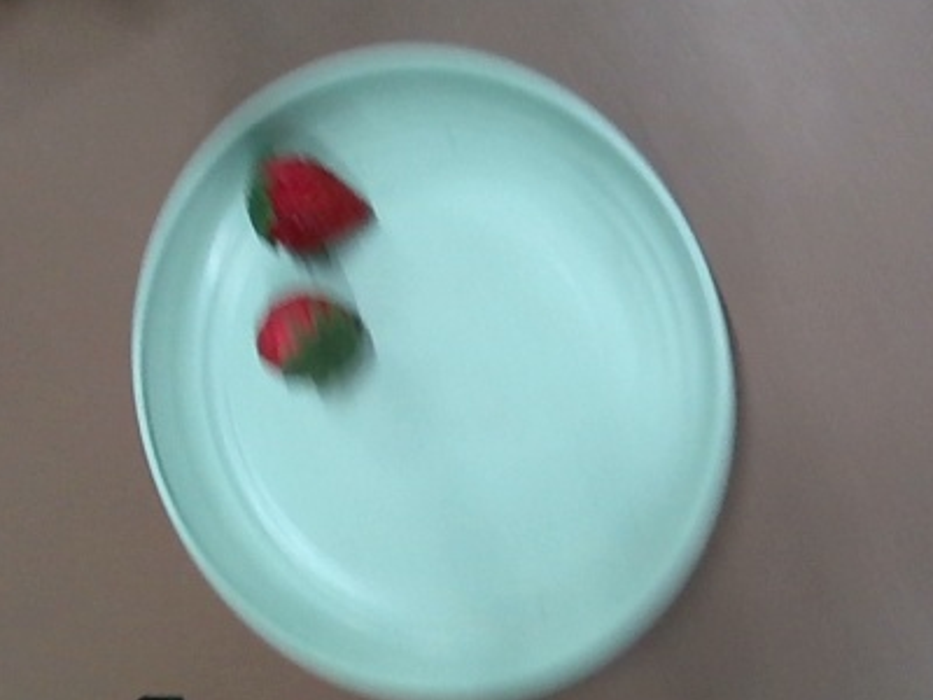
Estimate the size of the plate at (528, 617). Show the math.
Actual size ≈ 20.5 cm
Edge pixels: (312, 67), (554, 689)
Size in the image = √((554 - 312)² + (689 - 67)²) = 667 px
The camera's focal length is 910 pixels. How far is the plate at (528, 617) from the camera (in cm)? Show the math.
Distance = focal length · actual size / size in the image = 910 · 20.5 / 667 = 28.0 cm
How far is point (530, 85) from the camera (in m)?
0.259
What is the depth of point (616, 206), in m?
0.266
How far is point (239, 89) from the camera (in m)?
0.310
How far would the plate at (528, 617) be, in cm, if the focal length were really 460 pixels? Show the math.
Distance = focal length · actual size / size in the image = 460 · 20.5 / 667 = 14.1 cm
